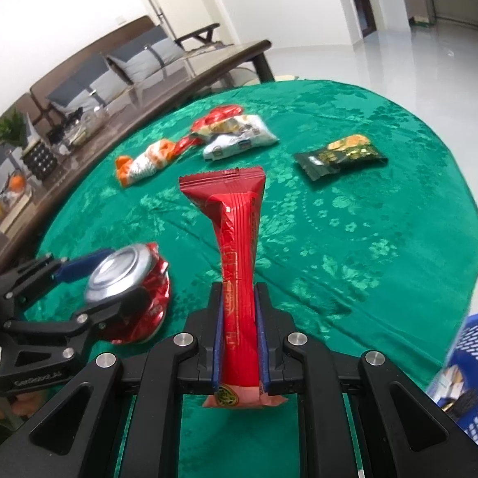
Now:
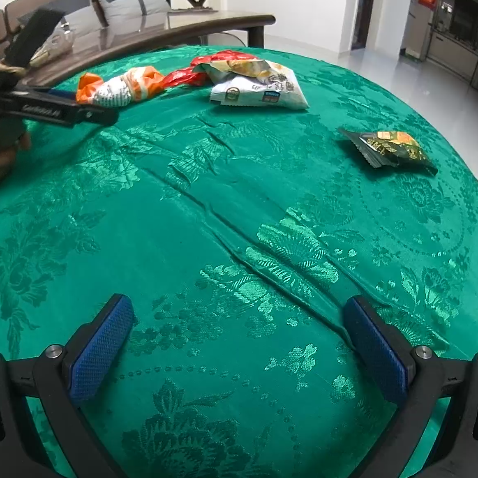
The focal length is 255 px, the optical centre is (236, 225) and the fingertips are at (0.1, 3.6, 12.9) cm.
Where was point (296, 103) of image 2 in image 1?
[266, 141]
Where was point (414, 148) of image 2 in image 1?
[357, 148]
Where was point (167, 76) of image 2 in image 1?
[176, 144]
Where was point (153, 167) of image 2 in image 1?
[173, 219]
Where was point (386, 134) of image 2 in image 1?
[337, 143]
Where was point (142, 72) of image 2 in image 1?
[158, 146]
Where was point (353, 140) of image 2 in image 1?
[301, 162]
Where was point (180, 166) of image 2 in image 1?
[187, 215]
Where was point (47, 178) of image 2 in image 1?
[111, 237]
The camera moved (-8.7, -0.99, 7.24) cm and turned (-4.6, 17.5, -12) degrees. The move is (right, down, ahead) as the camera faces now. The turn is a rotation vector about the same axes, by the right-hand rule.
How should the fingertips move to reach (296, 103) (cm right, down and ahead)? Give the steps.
Match in image 1: (266, 141)
Lens distortion: significant, but it mostly cancels in the depth
Corrected for the turn = (266, 141) rotated by (4.6, -17.5, 12) degrees = (207, 118)
Shift in x = 207 - 296 = -89 px
Pixels from centre = 207 - 236 = -29 px
Depth = (focal length * move right - pixels from centre * move ahead) / shift = (255 * (-8.7) - (-29) * 7.24) / (-89) = (-2218.5 - (-209.96)) / (-89) = -2008.54 / (-89) = 22.6 cm
Right of the camera ~ 6.0 cm
Down from the camera ~ -12.1 cm
Offset = (right, down, depth) - fingertips = (6.0, -12.1, 22.6) - (0.1, 3.6, 12.9) = (5.9, -15.7, 9.7) cm
Between the fingers? no
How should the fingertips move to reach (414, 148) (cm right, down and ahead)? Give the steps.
Match in image 1: (357, 148)
Lens distortion: too large to triangulate
Depth by eye ~ 17.1 cm
Right of the camera ~ 15.2 cm
Down from the camera ~ -6.6 cm
Offset = (right, down, depth) - fingertips = (15.2, -6.6, 17.1) - (0.1, 3.6, 12.9) = (15.1, -10.2, 4.2) cm
Between the fingers? no
